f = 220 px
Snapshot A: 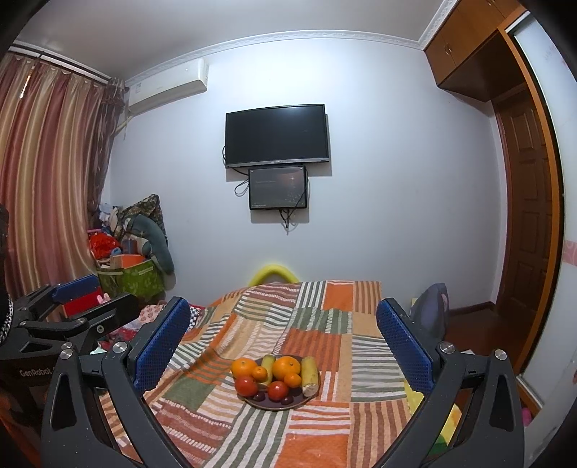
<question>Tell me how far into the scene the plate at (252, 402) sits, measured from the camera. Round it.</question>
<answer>About 0.4 meters</answer>
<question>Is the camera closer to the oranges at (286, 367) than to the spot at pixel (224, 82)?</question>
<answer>Yes</answer>
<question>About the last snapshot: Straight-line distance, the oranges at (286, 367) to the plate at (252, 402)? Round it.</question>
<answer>About 0.1 meters</answer>
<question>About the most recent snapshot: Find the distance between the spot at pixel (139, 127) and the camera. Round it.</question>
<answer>About 1.6 meters</answer>
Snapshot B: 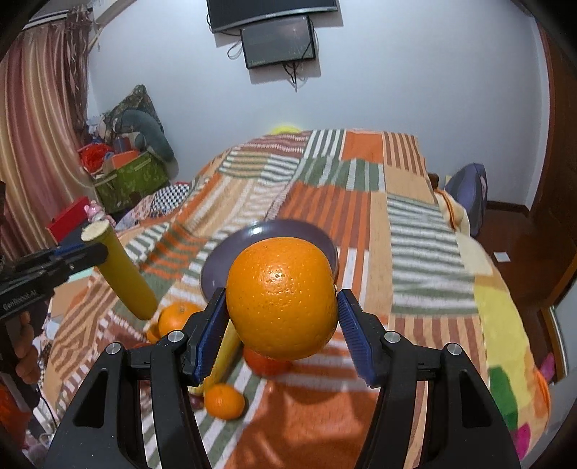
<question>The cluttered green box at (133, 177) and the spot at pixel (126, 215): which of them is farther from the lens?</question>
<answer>The cluttered green box at (133, 177)</answer>
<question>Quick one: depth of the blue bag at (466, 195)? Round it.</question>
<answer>About 0.9 meters</answer>
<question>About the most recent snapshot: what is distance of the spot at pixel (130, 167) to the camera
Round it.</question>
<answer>About 1.2 meters</answer>
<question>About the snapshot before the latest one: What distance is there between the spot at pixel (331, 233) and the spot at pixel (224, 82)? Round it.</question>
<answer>About 1.5 meters</answer>
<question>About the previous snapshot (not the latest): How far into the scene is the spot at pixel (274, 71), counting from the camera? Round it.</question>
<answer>About 1.4 meters</answer>
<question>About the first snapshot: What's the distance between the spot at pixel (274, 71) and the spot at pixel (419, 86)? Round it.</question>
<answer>About 1.2 meters</answer>
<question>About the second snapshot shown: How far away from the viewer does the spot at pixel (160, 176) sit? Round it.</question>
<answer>About 1.5 meters</answer>
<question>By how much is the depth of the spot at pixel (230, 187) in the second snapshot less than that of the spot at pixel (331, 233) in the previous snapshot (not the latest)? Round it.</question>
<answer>1.0 meters</answer>
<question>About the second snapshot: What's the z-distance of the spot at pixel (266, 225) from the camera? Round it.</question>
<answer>About 0.4 meters</answer>
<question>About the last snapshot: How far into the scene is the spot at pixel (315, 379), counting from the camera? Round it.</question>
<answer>About 0.2 meters</answer>
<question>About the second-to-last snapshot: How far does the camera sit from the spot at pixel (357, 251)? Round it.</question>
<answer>About 1.5 meters</answer>
